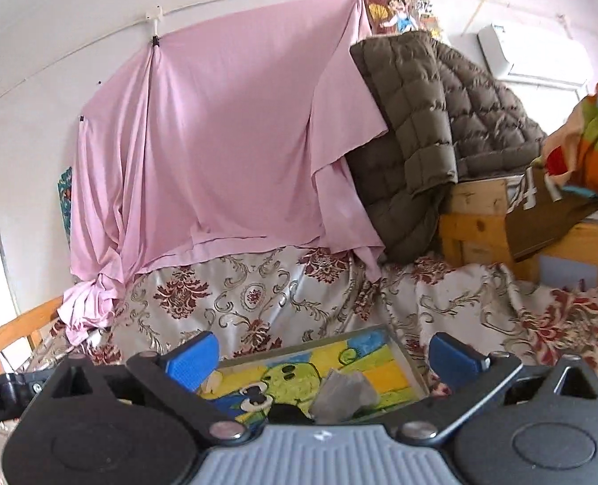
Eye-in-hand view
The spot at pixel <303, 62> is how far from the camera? I'd say 1158 mm.
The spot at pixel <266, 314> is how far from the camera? I'd say 684 mm.
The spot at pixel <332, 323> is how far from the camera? I'd say 681 mm.
